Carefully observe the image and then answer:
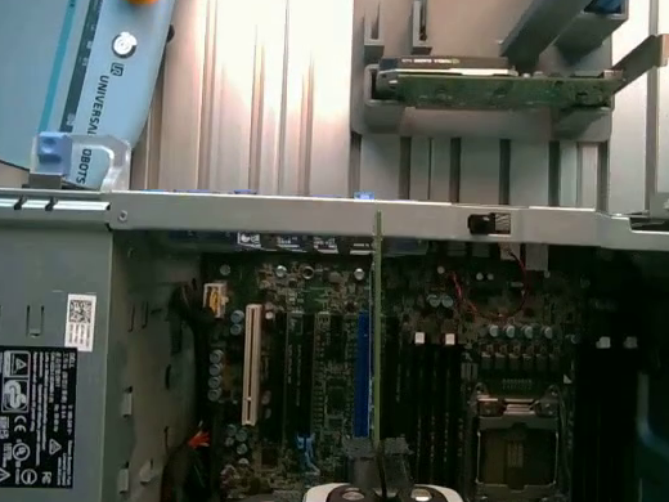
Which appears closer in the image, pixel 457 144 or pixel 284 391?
pixel 284 391

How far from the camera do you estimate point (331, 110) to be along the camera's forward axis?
40.1cm

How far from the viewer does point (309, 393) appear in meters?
0.375

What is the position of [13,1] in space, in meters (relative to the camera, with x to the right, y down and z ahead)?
(-0.237, -0.184, 0.381)

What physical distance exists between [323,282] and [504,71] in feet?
0.626

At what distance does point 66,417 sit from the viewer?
23.3cm

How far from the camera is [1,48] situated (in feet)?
1.248

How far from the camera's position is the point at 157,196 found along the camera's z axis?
23.3cm

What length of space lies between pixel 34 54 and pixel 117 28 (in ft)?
0.220

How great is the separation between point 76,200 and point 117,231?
22 mm

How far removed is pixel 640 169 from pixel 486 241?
0.828 ft

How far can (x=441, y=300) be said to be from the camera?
1.221ft

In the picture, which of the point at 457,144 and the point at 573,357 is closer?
the point at 573,357

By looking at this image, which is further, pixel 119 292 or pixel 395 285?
pixel 395 285

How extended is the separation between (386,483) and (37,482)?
7.81 inches

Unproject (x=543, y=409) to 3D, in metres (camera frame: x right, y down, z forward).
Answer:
(0.155, 0.118, 0.368)

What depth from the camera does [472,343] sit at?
1.231 ft

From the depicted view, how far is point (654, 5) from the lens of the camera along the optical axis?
0.405 metres

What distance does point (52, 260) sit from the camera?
236 mm

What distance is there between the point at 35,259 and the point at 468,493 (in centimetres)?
32.3

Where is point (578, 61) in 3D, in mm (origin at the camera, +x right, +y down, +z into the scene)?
(193, -151, 394)
